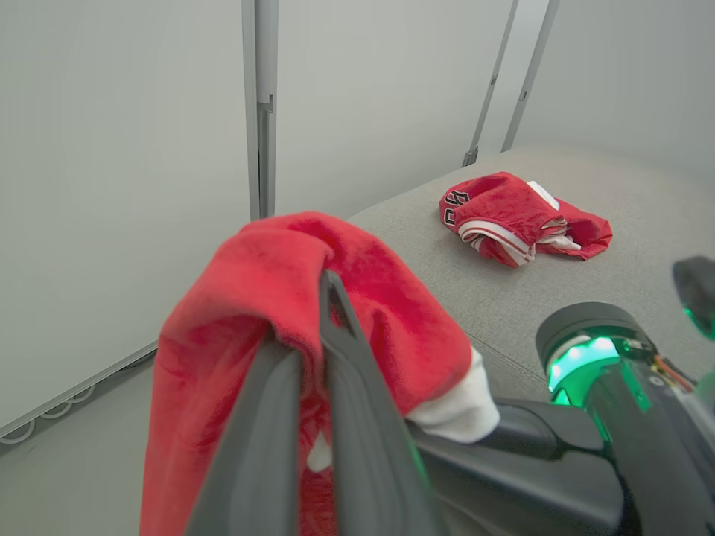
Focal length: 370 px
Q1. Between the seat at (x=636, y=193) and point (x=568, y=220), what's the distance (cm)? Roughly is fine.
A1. 42 cm.

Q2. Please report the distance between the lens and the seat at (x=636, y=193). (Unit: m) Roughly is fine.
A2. 0.79 m.

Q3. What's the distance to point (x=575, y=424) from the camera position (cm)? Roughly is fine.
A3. 11 cm.

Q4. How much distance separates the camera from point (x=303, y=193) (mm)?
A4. 849 mm.

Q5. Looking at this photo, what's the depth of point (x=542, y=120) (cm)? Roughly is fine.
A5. 135 cm.

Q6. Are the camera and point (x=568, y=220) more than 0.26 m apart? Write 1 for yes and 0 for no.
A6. 1

